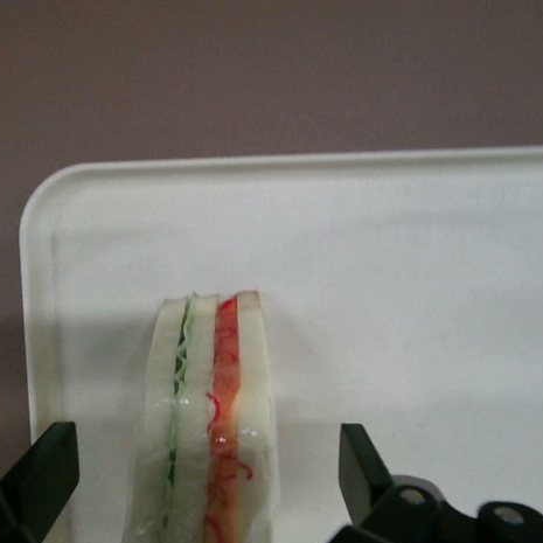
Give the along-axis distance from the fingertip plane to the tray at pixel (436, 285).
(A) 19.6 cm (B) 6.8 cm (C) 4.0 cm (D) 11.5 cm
(B)
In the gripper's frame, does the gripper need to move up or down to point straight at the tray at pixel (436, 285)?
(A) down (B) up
(B)
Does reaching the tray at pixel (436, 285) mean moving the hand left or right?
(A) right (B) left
(A)
